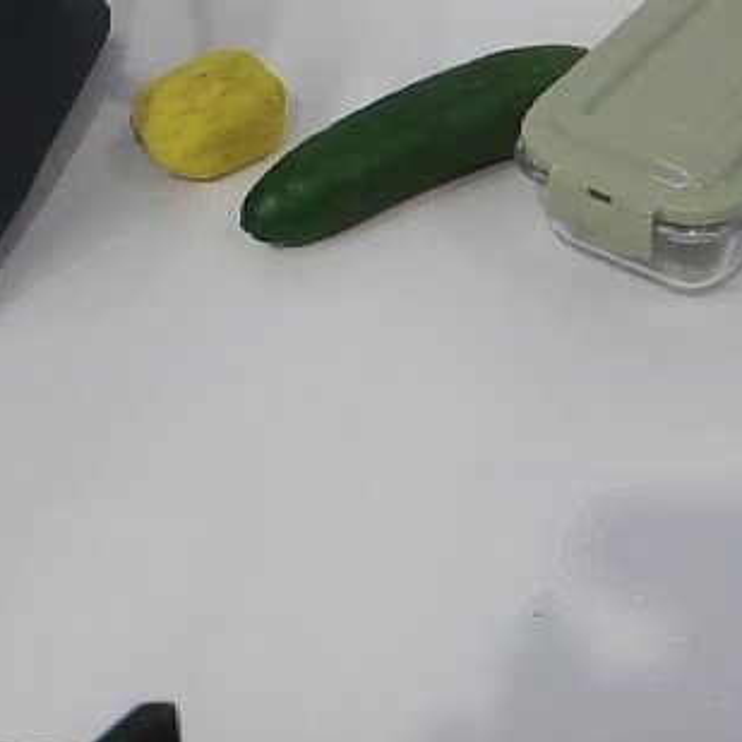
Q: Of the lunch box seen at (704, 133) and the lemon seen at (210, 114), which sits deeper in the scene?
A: That's the lemon.
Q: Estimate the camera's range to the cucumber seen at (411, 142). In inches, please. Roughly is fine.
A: 19 inches or so.
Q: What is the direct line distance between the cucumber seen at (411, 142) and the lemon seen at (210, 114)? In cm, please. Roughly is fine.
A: 9 centimetres or so.
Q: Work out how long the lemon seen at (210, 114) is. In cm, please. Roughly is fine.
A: I make the lemon seen at (210, 114) about 7 centimetres.
